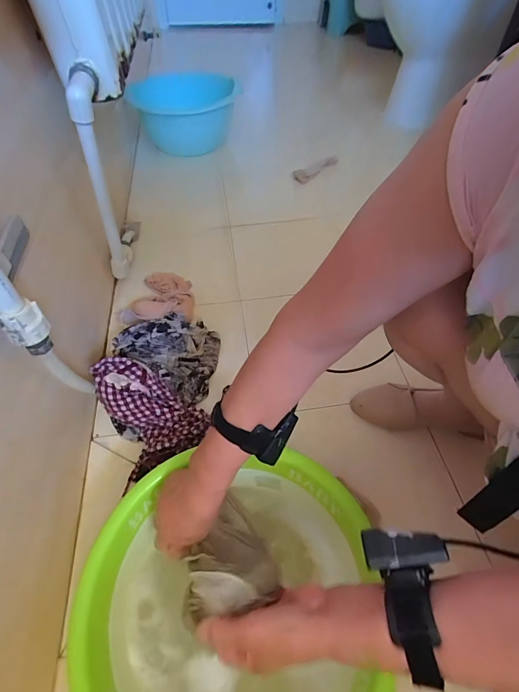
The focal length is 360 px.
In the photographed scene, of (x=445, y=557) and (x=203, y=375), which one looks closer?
(x=445, y=557)

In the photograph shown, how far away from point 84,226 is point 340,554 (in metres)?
0.757

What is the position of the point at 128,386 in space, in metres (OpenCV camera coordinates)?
(-0.215, 0.067, 0.583)

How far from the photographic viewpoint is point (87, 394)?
0.598 meters

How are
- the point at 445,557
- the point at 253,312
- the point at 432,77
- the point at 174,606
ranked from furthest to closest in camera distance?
the point at 432,77 → the point at 253,312 → the point at 174,606 → the point at 445,557

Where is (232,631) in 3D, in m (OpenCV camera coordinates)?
(-0.024, 0.256, 0.319)

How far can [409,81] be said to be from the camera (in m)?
1.226

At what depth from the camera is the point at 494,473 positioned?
37.0cm

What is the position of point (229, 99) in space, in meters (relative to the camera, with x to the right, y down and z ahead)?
(-0.102, -0.831, 1.201)

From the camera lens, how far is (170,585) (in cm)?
47.9

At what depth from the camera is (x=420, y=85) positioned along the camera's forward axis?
123.6 centimetres

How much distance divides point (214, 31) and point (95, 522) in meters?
2.751

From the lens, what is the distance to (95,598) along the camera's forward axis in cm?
40.6

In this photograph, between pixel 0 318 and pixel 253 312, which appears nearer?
pixel 0 318

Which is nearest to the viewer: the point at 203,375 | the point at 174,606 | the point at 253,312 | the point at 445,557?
the point at 445,557

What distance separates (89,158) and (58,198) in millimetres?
108

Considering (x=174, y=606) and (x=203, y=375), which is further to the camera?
(x=203, y=375)

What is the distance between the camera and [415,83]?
1.232 meters

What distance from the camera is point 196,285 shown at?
856mm

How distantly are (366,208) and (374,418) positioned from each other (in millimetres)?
433

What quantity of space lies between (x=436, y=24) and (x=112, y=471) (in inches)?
62.07

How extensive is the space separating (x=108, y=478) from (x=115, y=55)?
789mm

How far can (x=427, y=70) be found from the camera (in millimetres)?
1219
